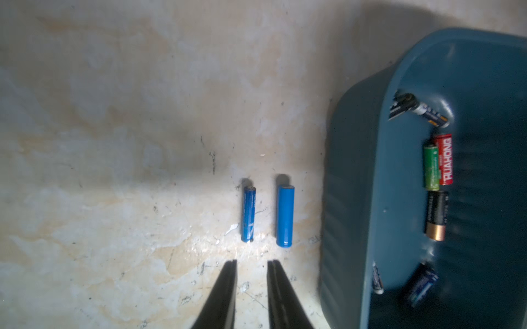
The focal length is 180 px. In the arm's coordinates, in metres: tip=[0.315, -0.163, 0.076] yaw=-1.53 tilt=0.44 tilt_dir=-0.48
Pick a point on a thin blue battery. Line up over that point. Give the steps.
Thin blue battery: at (249, 213)
Going straight down, the gripper lands at: (243, 226)
Gap right in the image ≈ 0.004 m
Gap up in the image ≈ 0.010 m
Image right, in the arm's axes = (cos(yaw), sin(yaw)) = (cos(-1.53), sin(-1.53)) = (0.041, -0.999)
Image up, in the arm's axes = (-sin(yaw), cos(yaw)) = (0.999, 0.041)
Move = gap right · image right + gap up · image up = 0.004 · (0.041, -0.999) + 0.010 · (0.999, 0.041) = (0.010, -0.004) m
New position = tip + move = (0.315, -0.163) + (0.010, -0.004) = (0.325, -0.167) m
Length of the move = √(0.010² + (-0.004)²) = 0.011 m
Lined up already (within 0.02 m)? 0.011 < 0.02, so yes
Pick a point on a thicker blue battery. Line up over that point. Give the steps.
Thicker blue battery: at (284, 214)
Going straight down, the gripper lands at: (243, 226)
Gap right in the image ≈ 0.033 m
Gap up in the image ≈ 0.008 m
Image right, in the arm's axes = (cos(yaw), sin(yaw)) = (cos(-1.53), sin(-1.53)) = (0.041, -0.999)
Image up, in the arm's axes = (-sin(yaw), cos(yaw)) = (0.999, 0.041)
Move = gap right · image right + gap up · image up = 0.033 · (0.041, -0.999) + 0.008 · (0.999, 0.041) = (0.009, -0.033) m
New position = tip + move = (0.315, -0.163) + (0.009, -0.033) = (0.324, -0.196) m
Length of the move = √(0.009² + (-0.033)²) = 0.034 m
Lined up already (within 0.02 m)? 0.034 ≥ 0.02, so no
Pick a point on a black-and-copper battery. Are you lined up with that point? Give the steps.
Black-and-copper battery: at (437, 214)
Going straight down, the gripper lands at: (243, 226)
Gap right in the image ≈ 0.196 m
Gap up in the image ≈ -0.006 m (measured parallel to the ground, though from here the point appears above the landing spot)
Image right, in the arm's axes = (cos(yaw), sin(yaw)) = (cos(-1.53), sin(-1.53)) = (0.041, -0.999)
Image up, in the arm's axes = (-sin(yaw), cos(yaw)) = (0.999, 0.041)
Move = gap right · image right + gap up · image up = 0.196 · (0.041, -0.999) + (-0.006) · (0.999, 0.041) = (0.002, -0.196) m
New position = tip + move = (0.315, -0.163) + (0.002, -0.196) = (0.317, -0.359) m
Length of the move = √(0.002² + (-0.196)²) = 0.196 m
Lined up (within 0.02 m)? 0.196 ≥ 0.02, so no
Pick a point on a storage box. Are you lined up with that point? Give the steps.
Storage box: at (356, 170)
Going straight down, the gripper lands at: (243, 226)
Gap right in the image ≈ 0.067 m
Gap up in the image ≈ 0.044 m
Image right, in the arm's axes = (cos(yaw), sin(yaw)) = (cos(-1.53), sin(-1.53)) = (0.041, -0.999)
Image up, in the arm's axes = (-sin(yaw), cos(yaw)) = (0.999, 0.041)
Move = gap right · image right + gap up · image up = 0.067 · (0.041, -0.999) + 0.044 · (0.999, 0.041) = (0.047, -0.065) m
New position = tip + move = (0.315, -0.163) + (0.047, -0.065) = (0.362, -0.228) m
Length of the move = √(0.047² + (-0.065)²) = 0.080 m
Lined up (within 0.02 m)? 0.080 ≥ 0.02, so no
